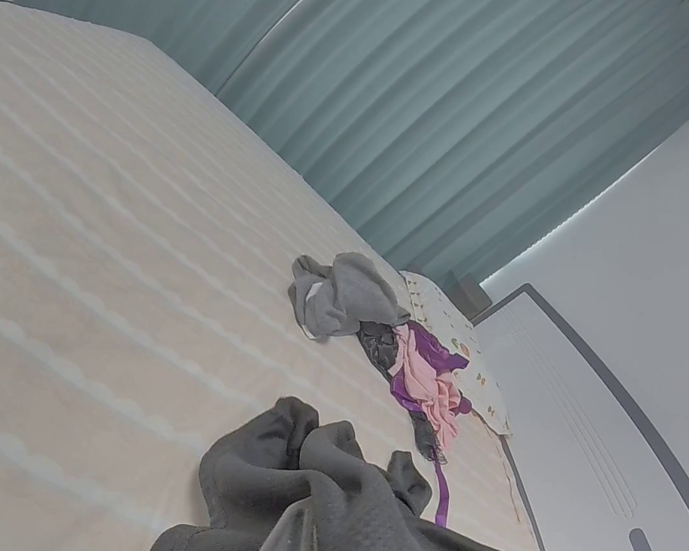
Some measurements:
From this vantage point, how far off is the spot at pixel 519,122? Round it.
1.52 m
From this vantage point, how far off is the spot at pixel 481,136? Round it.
1.56 m
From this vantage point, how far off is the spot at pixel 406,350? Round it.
0.68 m
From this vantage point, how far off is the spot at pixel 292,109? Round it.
1.55 m
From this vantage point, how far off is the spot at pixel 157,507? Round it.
0.18 m
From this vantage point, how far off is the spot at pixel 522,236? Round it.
1.76 m
